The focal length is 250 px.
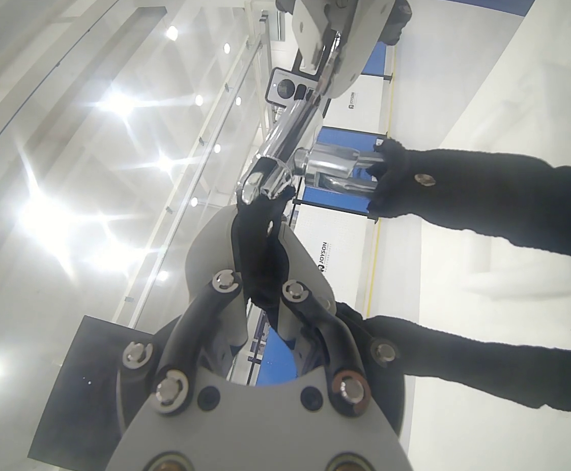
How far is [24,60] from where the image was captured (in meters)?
2.96

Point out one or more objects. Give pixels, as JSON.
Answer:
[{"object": "key", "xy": [327, 70]}]

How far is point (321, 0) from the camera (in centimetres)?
12.5

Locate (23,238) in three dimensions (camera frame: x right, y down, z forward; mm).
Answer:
(-3609, 54, 2888)

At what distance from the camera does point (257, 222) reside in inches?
4.36

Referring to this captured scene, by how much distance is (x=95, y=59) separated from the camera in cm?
349.3

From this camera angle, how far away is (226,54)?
15.139 ft

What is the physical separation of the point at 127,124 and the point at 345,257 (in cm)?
386.5

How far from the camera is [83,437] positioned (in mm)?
2444

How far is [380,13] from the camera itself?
0.13 meters

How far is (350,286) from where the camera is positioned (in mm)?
3190

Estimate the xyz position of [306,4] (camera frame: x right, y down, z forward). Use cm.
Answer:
(1.2, -12.4, 12.3)

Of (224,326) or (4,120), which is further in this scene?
(4,120)

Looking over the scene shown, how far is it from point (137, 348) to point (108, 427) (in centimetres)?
388.5

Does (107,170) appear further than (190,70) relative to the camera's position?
No

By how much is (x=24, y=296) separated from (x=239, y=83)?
519.3 centimetres

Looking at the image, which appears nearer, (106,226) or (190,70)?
(106,226)

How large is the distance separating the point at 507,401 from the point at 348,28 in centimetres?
39.5
